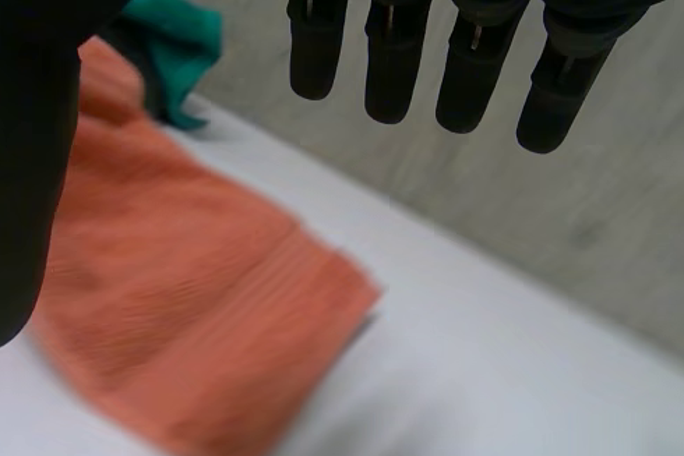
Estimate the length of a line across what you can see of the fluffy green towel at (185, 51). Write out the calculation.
Physical size ≈ 7.1 cm
Endpoints: (154, 65), (221, 36)
Size in the image = √((221 - 154)² + (65 - 36)²) = 73 px
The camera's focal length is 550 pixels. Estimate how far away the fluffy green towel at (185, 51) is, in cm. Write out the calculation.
Distance from the camera = focal length · physical size / size in the image = 550 · 7.1 / 73 = 53.5 cm
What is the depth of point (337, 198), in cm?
60.4
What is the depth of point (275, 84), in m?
0.719
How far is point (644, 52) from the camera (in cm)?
49.9
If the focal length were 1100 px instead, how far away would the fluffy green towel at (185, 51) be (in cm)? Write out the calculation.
Distance from the camera = focal length · physical size / size in the image = 1100 · 7.1 / 73 = 107.0 cm
